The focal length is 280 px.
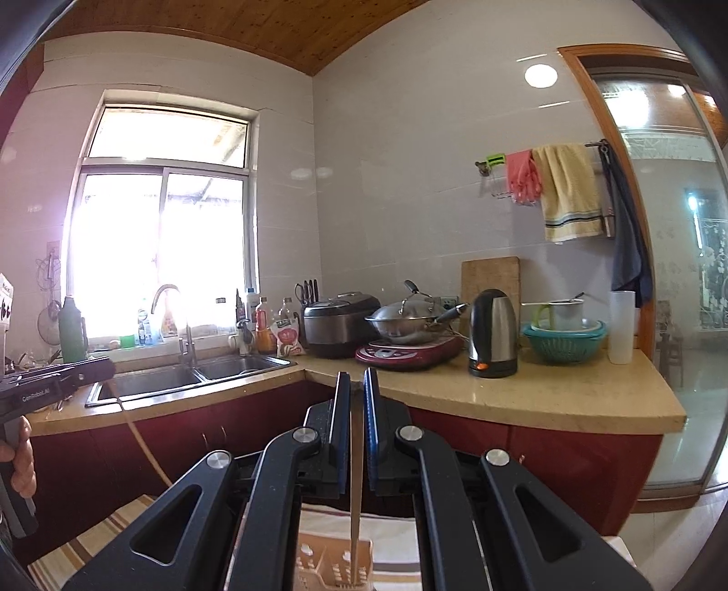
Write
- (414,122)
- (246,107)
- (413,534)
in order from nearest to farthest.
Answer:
(413,534)
(414,122)
(246,107)

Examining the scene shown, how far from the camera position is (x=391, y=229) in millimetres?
1362

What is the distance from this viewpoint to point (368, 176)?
142.7 centimetres

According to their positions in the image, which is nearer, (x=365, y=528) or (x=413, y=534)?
(x=413, y=534)

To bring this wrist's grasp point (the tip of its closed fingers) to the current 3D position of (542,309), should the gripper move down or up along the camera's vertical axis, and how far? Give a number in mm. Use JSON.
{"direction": "up", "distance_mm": 42}

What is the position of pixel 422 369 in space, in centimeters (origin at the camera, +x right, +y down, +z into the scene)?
(20.7, 18.0, 83.2)

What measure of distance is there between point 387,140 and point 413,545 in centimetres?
164.8

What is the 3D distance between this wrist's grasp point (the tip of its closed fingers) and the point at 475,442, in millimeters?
550

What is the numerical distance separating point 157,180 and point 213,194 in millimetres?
366

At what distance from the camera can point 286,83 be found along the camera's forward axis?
1549 millimetres

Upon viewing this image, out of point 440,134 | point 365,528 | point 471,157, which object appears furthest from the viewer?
point 440,134

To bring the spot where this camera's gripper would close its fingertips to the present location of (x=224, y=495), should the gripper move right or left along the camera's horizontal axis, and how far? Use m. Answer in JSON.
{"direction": "left", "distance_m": 0.034}

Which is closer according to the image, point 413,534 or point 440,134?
point 413,534

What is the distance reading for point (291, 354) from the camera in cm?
118.8

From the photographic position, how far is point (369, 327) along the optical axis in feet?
3.644

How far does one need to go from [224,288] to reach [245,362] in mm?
489

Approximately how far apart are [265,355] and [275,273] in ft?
1.718

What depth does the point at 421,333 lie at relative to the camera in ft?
2.946

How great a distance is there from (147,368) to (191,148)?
4.178 ft

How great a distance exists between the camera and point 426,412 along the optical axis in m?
0.626

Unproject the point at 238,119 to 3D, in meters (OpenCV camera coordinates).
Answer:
(-0.786, -1.294, 1.428)

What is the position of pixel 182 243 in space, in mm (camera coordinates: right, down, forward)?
(-927, -367, 1259)

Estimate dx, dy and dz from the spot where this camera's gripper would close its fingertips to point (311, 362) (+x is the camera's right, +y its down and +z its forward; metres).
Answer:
(-0.171, 0.161, 0.942)

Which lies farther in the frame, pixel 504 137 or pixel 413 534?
pixel 504 137

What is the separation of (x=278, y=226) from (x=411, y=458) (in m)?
1.663

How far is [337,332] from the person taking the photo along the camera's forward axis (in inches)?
41.95

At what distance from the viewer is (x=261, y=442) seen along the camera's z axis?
0.830 m
